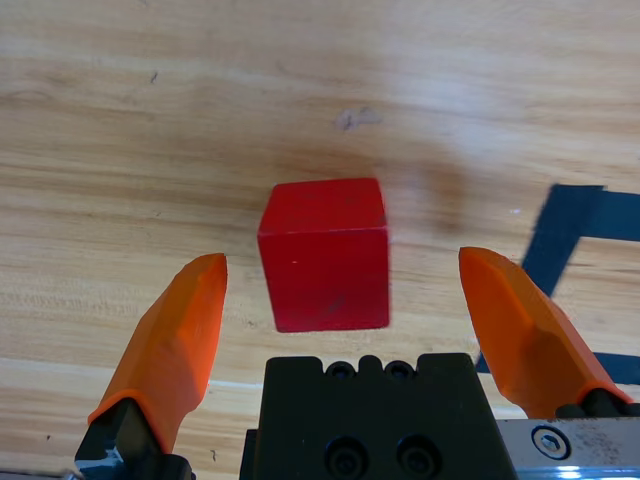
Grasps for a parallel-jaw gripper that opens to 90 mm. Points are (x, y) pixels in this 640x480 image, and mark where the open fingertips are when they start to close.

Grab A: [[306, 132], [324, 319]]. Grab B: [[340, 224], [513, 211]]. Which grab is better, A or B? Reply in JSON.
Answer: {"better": "A", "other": "finger_hits_object"}

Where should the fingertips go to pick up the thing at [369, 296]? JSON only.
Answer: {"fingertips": [[247, 242], [412, 233]]}

